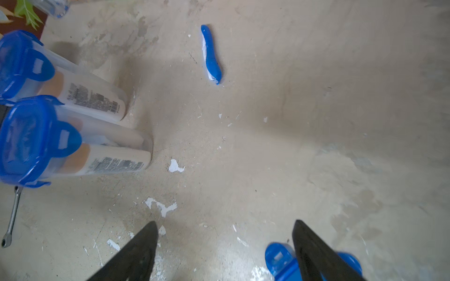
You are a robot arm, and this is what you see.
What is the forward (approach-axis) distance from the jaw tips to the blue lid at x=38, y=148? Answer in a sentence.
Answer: The along-axis distance from the fingertips to the blue lid at x=38, y=148 works out to 6.2 cm.
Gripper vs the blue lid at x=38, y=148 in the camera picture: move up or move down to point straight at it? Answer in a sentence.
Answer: To point straight at the blue lid at x=38, y=148, the robot's hand shifts in its camera picture up.
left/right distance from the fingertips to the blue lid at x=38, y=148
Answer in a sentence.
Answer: For the fingers to line up with the blue lid at x=38, y=148, the hand should shift 17.2 cm left.
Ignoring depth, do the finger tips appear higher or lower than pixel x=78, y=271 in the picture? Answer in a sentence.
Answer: The finger tips are higher in the picture.
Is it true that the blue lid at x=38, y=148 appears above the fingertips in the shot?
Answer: Yes.
